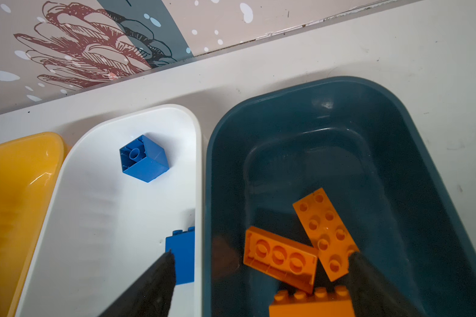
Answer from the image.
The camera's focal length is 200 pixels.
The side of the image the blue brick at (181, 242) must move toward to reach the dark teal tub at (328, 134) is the right.
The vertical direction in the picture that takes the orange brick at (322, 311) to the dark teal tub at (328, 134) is up.
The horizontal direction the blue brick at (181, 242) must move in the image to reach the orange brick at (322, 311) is right.
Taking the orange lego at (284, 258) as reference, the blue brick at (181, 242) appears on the left side in the photo.
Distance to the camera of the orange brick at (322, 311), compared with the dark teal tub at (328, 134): closer.
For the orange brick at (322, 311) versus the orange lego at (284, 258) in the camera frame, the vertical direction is down.
